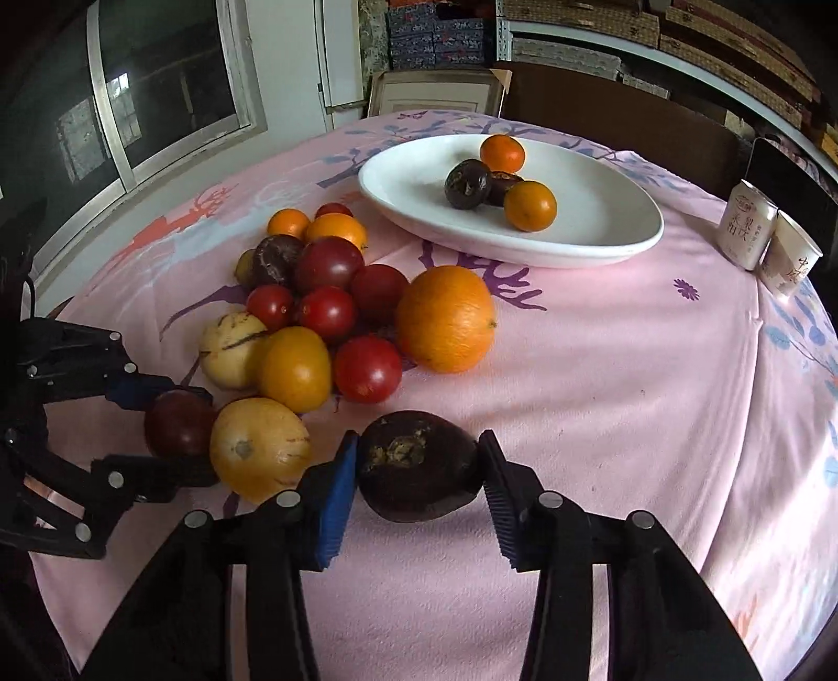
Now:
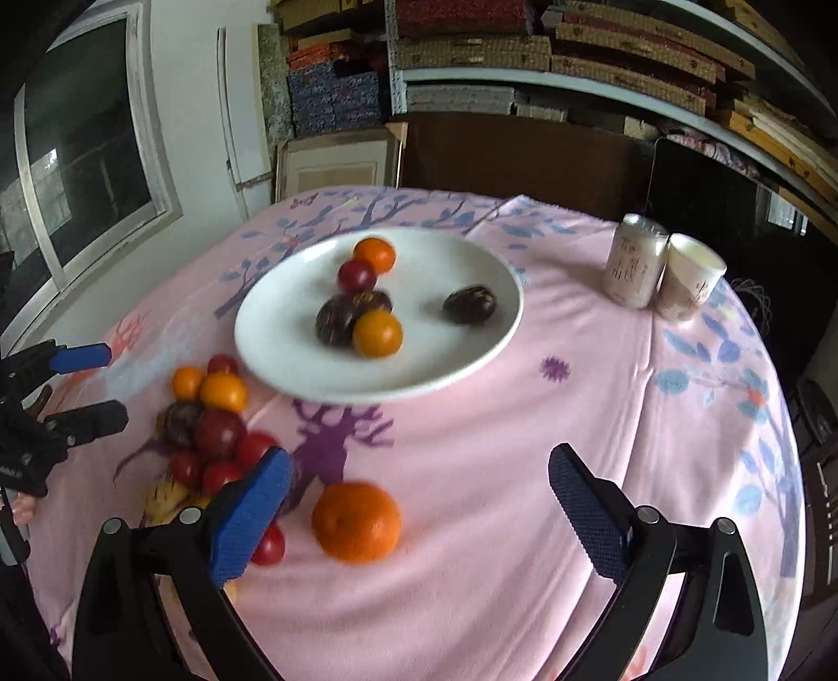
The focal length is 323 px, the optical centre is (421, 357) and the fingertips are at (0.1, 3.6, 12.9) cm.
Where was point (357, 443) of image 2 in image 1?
[504, 300]
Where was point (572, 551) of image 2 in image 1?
[719, 458]
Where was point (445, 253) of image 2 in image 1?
[577, 166]
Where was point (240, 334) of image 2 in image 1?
[366, 182]
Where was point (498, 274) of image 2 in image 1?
[633, 192]
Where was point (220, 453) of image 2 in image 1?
[327, 282]
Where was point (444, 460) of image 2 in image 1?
[598, 334]
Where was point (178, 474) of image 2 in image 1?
[257, 310]
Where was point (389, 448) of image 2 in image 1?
[541, 311]
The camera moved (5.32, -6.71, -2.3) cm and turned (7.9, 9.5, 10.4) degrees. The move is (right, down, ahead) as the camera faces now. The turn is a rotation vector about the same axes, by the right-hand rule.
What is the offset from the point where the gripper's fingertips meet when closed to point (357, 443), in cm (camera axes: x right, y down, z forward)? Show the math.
Same point in image 1: (504, 300)
Lens distortion: small
Without the rotation = (504, 300) rotated by (-7.9, -9.5, -10.4) degrees = (441, 337)
Disparity in y = 337 - 443 = -106 px
Pixels from centre = 337 - 357 = -20 px
Depth = (focal length × move down - pixels from centre × move ahead) / disparity = (323 × (-6.71) - (-20) × (-2.3)) / (-106) = (-2167.33 - 46) / (-106) = -2213.33 / (-106) = 20.9 cm
Right of the camera ≈ -4.3 cm
Down from the camera ≈ 5.8 cm
Offset = (right, down, depth) - fingertips = (-4.3, 5.8, 20.9) - (0.1, 3.6, 12.9) = (-4.4, 2.2, 8.0) cm
Would the fingertips close on that exact spot? no
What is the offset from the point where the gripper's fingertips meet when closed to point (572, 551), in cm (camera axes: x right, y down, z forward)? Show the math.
Same point in image 1: (719, 458)
Lens distortion: too large to triangulate
Estimated depth ≈ 14.3 cm
Right of the camera ≈ 8.5 cm
Down from the camera ≈ 11.0 cm
Offset = (right, down, depth) - fingertips = (8.5, 11.0, 14.3) - (0.1, 3.6, 12.9) = (8.4, 7.4, 1.4) cm
Would the fingertips close on that exact spot? no
